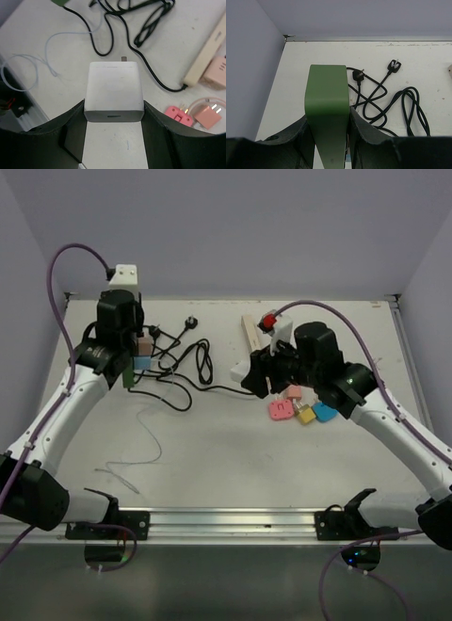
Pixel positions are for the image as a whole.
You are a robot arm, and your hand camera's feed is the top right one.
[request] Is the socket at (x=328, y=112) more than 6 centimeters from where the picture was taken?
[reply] Yep.
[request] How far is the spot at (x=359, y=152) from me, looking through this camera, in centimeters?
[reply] Estimated at 7.5 centimeters.
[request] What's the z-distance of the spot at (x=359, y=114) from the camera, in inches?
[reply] About 16.4 inches.
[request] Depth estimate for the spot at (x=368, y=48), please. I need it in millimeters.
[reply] About 502 millimeters.
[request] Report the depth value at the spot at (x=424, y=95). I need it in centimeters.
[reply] Roughly 40.9 centimeters.
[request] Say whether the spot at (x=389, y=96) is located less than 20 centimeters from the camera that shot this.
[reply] Nope.
